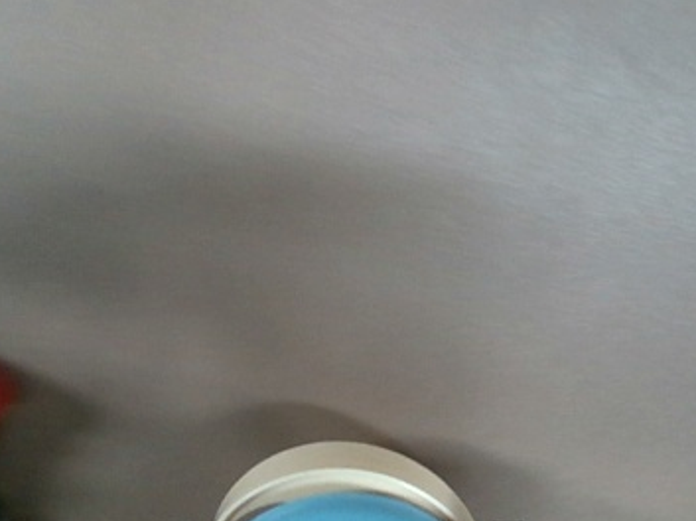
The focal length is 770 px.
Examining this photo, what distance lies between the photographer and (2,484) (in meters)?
0.189

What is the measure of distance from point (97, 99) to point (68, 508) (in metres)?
0.098

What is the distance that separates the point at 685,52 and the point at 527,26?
0.036m

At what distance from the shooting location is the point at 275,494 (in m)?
0.149

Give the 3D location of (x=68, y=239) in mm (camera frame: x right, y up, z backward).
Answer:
(-64, 5, -180)

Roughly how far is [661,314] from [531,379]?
34mm

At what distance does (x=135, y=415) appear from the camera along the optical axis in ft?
0.606

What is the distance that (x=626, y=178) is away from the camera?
0.172 metres

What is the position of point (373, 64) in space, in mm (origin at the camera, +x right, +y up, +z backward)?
(6, 44, -172)

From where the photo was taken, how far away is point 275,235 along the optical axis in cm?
17.8

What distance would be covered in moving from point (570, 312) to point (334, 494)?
0.072 meters

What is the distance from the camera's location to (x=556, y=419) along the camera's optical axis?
18.0 centimetres

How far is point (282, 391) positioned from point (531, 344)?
0.060m

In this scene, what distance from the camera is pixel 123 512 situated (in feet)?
0.617

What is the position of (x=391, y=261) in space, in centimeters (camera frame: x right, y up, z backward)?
(1.0, 0.0, -17.7)

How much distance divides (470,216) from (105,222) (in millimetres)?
84

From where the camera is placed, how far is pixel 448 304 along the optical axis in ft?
0.584

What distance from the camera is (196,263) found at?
18.0 cm
